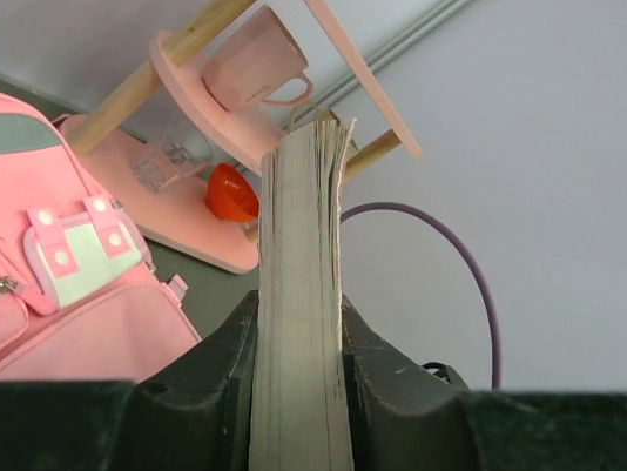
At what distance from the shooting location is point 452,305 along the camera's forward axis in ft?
2.686

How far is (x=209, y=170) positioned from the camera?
2.782 feet

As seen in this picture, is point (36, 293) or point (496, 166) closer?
point (36, 293)

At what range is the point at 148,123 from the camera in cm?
72.5

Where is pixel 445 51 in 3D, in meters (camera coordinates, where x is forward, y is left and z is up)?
(0.889, -0.252, 0.352)

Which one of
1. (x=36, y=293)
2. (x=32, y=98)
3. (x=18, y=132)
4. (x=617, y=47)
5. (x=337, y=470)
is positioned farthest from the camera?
(x=617, y=47)

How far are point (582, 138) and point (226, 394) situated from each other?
84.8cm

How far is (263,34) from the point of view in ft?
1.690

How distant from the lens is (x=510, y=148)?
81.0cm

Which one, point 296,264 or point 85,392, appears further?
point 296,264

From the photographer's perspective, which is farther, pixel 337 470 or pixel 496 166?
pixel 496 166

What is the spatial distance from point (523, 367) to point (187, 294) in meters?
0.541

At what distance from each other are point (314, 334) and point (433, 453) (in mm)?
64

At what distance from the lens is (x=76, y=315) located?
0.330 metres

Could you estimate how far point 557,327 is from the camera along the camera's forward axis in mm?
734

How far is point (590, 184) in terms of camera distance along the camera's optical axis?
74.9 centimetres

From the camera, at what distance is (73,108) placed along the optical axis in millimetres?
657

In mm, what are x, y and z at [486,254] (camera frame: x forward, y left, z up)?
(798, -297, -33)

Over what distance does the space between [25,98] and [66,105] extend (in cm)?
9.2

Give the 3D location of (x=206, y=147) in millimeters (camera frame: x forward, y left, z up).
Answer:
(644, 152, 124)

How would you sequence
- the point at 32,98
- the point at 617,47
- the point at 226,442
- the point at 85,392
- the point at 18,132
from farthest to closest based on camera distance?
the point at 617,47, the point at 32,98, the point at 18,132, the point at 226,442, the point at 85,392

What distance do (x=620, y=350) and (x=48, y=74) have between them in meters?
0.913

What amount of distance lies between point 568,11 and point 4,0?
857 mm
